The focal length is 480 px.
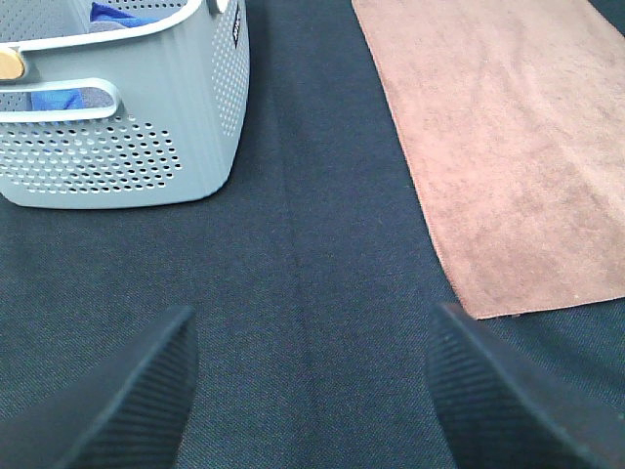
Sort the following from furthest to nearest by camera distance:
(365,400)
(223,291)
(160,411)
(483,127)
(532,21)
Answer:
(532,21)
(483,127)
(223,291)
(365,400)
(160,411)

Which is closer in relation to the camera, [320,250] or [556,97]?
[320,250]

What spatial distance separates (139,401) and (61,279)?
390 millimetres

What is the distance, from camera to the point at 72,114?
38.0 centimetres

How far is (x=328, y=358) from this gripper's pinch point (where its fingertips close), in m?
0.258

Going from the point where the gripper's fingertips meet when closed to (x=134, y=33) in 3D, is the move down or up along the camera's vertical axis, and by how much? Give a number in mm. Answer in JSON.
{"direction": "up", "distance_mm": 154}

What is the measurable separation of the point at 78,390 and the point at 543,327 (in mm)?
372

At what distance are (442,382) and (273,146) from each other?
1.418 feet

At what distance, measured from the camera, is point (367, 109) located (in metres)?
0.554

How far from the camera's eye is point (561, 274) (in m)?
0.406

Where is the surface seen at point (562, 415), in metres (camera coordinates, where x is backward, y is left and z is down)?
(-0.072, -0.037, 0.030)

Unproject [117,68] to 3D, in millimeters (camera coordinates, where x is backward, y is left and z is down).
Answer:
(-352, 140, -104)

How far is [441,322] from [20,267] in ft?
1.430

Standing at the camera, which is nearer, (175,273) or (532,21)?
(175,273)

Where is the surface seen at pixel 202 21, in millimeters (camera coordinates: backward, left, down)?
(-384, 85, -152)

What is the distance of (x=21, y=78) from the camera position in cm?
34.9

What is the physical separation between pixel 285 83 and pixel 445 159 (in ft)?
0.725

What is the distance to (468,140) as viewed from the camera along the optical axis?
0.515 meters

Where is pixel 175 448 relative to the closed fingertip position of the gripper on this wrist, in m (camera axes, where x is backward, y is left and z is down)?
(0.015, 0.029, 0.020)

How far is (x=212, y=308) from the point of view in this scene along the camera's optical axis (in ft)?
1.309

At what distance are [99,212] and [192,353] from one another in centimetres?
39.9

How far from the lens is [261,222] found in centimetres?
45.5

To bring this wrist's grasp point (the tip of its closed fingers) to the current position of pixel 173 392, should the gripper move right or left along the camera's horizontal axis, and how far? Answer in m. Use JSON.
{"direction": "left", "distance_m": 0.029}

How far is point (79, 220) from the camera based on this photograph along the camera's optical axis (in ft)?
1.534

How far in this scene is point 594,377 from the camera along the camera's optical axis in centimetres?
34.9

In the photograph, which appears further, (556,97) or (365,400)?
(556,97)

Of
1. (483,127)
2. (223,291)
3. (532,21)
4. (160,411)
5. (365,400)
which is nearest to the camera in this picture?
(160,411)
